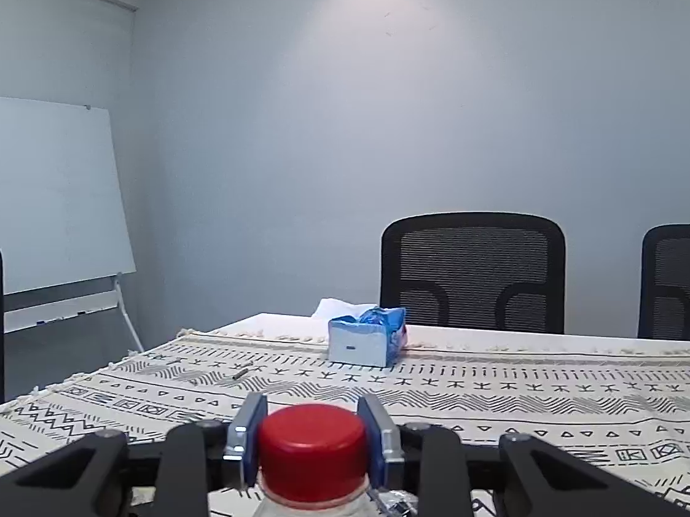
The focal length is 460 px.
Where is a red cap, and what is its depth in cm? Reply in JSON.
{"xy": [311, 447], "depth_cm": 10.6}
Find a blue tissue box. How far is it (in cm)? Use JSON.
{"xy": [372, 339], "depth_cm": 73.5}
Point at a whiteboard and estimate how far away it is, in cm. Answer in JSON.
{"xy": [24, 178], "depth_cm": 170.1}
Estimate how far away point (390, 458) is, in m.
0.097
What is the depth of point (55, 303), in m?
1.824
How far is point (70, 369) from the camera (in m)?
1.931
